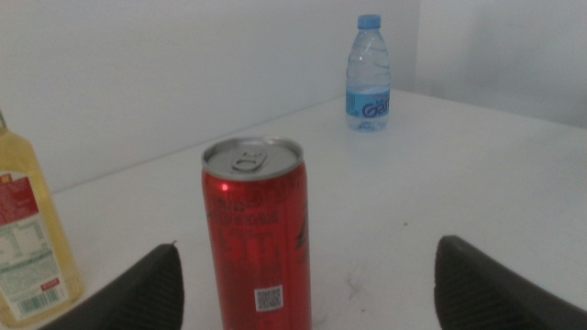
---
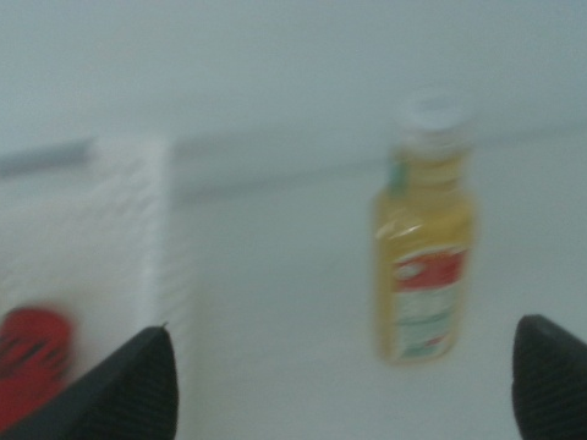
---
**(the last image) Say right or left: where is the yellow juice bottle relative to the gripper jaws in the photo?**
right

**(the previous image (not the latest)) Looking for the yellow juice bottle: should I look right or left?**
left

